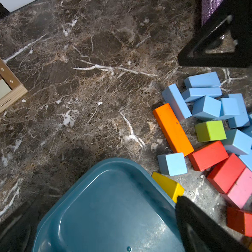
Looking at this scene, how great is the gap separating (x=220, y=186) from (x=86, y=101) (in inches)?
10.24

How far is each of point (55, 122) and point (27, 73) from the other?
105 millimetres

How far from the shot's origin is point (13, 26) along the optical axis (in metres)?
0.25

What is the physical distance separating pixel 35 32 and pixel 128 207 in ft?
1.15

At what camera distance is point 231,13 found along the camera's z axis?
144mm

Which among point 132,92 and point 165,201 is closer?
point 165,201

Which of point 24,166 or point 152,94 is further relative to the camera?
point 152,94

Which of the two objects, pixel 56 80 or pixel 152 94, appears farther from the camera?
pixel 152 94

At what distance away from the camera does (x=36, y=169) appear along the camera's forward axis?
0.709 ft

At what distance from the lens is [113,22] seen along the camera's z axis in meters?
0.30

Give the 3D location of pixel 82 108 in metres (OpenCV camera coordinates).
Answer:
(-0.079, -0.030, 0.252)

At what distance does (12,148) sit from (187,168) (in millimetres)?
300

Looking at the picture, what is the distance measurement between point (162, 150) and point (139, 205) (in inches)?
3.71

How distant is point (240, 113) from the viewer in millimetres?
300

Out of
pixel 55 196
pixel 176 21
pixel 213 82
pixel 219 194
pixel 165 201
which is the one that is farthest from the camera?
pixel 176 21

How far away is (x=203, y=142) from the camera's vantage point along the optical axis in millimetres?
289

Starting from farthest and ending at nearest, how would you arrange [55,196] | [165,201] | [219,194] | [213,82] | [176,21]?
[176,21] > [213,82] > [219,194] > [55,196] > [165,201]

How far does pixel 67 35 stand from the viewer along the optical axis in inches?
10.80

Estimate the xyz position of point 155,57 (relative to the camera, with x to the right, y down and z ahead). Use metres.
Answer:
(0.059, -0.133, 0.306)

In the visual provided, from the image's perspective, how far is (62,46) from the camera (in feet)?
0.88

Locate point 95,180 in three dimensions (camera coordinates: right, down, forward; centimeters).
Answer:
(-5.1, 8.2, 23.1)

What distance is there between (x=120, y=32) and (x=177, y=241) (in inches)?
14.49

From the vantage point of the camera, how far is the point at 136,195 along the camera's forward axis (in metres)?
0.24
